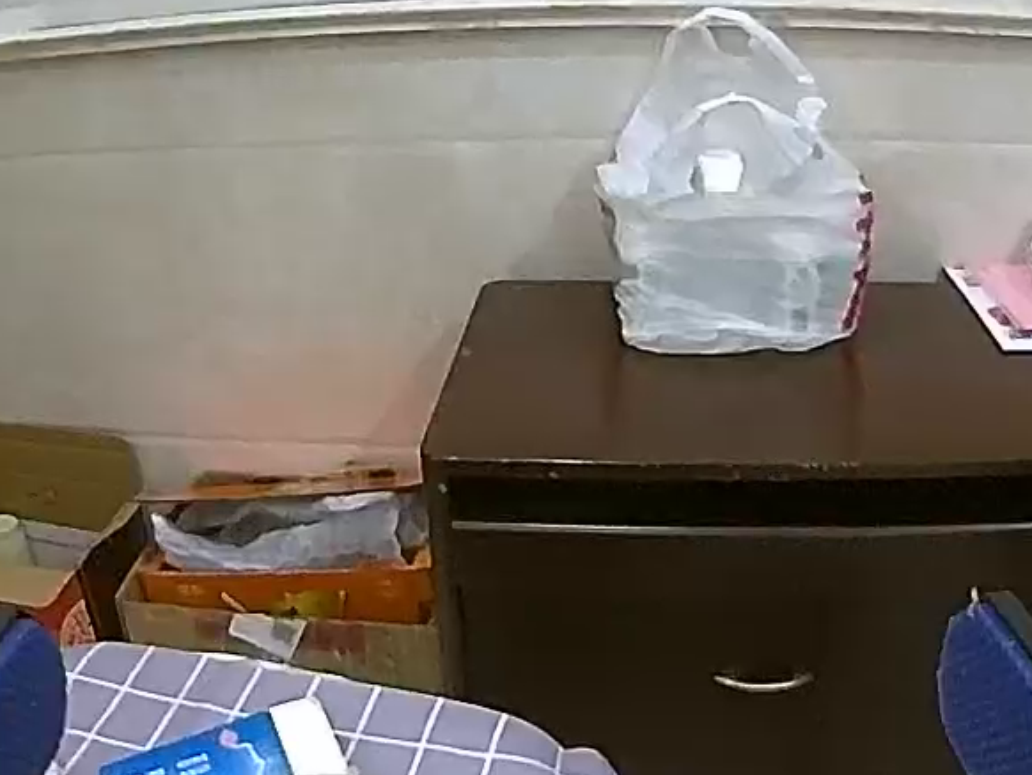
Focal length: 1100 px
Input: Determine the physical width of the white plastic bag located at <740, 222>. (Unit: centimeters) Round it. Reply in plain English.
Output: I'd say 25 centimetres.
